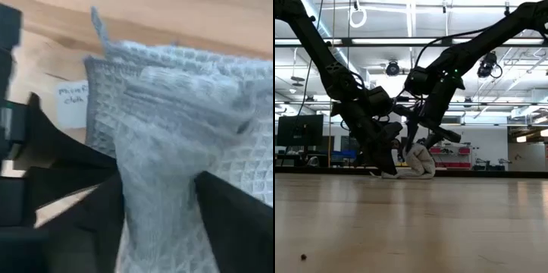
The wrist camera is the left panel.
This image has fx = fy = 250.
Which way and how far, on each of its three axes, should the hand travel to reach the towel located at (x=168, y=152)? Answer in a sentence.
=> Reaching the towel located at (x=168, y=152) means the fingers travel 0.1 centimeters left, 1.5 centimeters up and 0.6 centimeters back.
